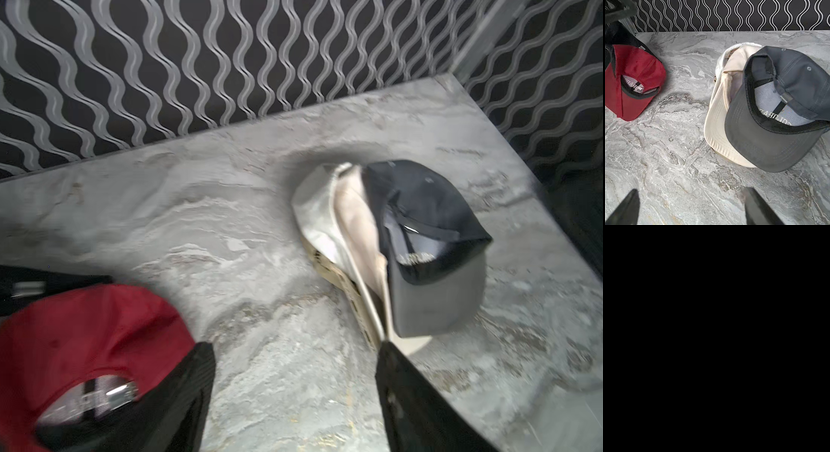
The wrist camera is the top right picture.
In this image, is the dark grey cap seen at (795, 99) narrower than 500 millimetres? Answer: yes
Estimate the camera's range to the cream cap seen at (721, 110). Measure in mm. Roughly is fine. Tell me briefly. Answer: The camera is 372 millimetres from the cream cap seen at (721, 110).
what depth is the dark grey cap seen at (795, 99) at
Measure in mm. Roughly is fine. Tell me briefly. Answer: The camera is 367 millimetres from the dark grey cap seen at (795, 99).
